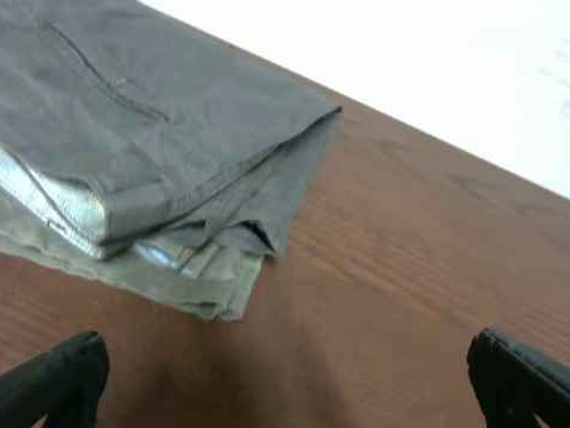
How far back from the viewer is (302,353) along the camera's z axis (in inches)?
9.67

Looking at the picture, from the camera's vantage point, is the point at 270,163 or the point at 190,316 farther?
the point at 270,163

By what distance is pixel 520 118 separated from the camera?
20.53 inches

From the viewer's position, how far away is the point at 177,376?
21.1 centimetres

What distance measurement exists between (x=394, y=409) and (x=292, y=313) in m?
0.088

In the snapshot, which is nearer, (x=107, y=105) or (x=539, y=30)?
(x=107, y=105)

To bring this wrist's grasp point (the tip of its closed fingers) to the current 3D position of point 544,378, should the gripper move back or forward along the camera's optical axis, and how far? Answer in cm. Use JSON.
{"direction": "back", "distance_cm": 2.6}

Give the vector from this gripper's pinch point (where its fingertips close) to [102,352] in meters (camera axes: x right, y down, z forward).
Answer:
(-0.045, 0.000, 0.000)

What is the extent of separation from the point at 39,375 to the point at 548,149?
642mm

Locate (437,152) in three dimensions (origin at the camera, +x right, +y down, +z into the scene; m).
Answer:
(0.212, -0.085, 0.533)

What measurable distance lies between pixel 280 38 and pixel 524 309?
438mm

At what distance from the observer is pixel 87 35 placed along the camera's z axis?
0.304 metres

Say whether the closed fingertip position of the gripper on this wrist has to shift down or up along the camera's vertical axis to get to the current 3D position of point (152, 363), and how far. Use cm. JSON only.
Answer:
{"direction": "down", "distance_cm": 4.8}

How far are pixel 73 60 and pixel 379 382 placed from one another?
309 mm

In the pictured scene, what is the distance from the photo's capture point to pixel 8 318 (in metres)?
0.203

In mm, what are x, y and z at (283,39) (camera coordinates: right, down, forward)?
(-2, -239, 529)

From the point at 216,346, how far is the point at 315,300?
8.1 centimetres

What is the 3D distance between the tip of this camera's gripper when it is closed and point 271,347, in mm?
155

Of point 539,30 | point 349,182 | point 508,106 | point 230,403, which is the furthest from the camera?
point 508,106

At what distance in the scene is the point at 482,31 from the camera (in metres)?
0.467

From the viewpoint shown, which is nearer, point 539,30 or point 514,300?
point 514,300

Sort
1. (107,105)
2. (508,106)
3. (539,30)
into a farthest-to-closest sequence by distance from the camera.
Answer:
(508,106) > (539,30) > (107,105)

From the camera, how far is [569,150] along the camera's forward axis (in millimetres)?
533

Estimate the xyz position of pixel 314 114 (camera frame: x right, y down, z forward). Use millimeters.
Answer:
(26, -88, 341)

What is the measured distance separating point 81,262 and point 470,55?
498 millimetres

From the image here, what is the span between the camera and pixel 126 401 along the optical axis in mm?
193

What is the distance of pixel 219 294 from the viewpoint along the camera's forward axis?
0.776ft
